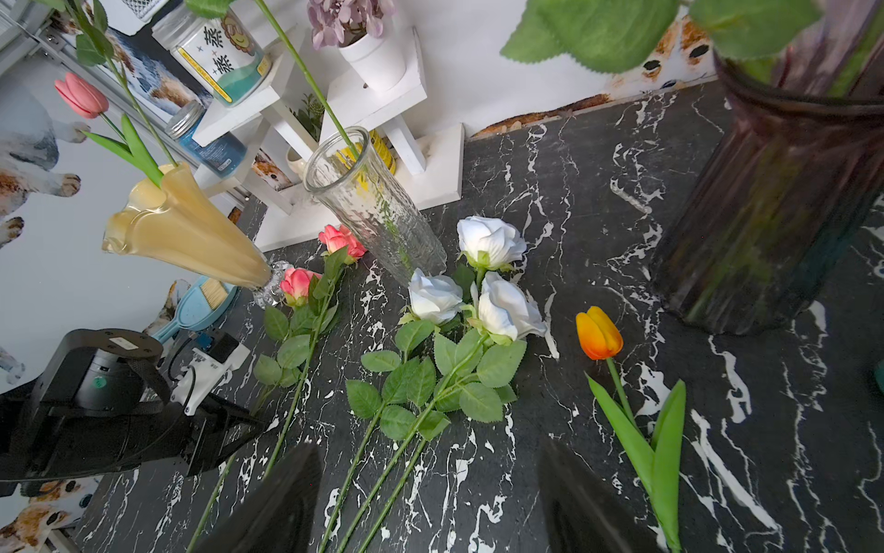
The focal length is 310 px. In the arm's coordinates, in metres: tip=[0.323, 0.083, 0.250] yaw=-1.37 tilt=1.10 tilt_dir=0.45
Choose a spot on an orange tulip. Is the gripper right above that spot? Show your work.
Orange tulip: pixel (597, 332)
Where the gripper would land: (544, 485)
Offset right in the picture ≈ 0.072 m
Offset up in the picture ≈ 0.107 m
Picture right, in the arm's axes = (cos(yaw), sin(yaw)) = (cos(-1.37), sin(-1.37)) = (0.199, -0.980)
Picture up, in the arm's axes = (-sin(yaw), cos(yaw)) = (0.980, 0.199)
Move = offset right × picture right + offset up × picture up = 0.072 × (0.199, -0.980) + 0.107 × (0.980, 0.199) = (0.119, -0.049) m
Goal = tip + move = (0.323, 0.083) + (0.119, -0.049) = (0.442, 0.034) m
Distance to move = √(0.119² + (-0.049)²) = 0.129 m
Lined up (within 0.02 m)? 0.129 ≥ 0.02, so no
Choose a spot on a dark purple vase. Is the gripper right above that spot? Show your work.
Dark purple vase: pixel (765, 215)
Where the gripper would land: (544, 485)
Offset right in the picture ≈ 0.161 m
Offset up in the picture ≈ 0.116 m
Picture right, in the arm's axes = (cos(yaw), sin(yaw)) = (cos(-1.37), sin(-1.37)) = (0.199, -0.980)
Picture up, in the arm's axes = (-sin(yaw), cos(yaw)) = (0.980, 0.199)
Move = offset right × picture right + offset up × picture up = 0.161 × (0.199, -0.980) + 0.116 × (0.980, 0.199) = (0.146, -0.135) m
Goal = tip + move = (0.323, 0.083) + (0.146, -0.135) = (0.469, -0.052) m
Distance to move = √(0.146² + (-0.135)²) = 0.199 m
Lined up (within 0.02 m)? 0.199 ≥ 0.02, so no
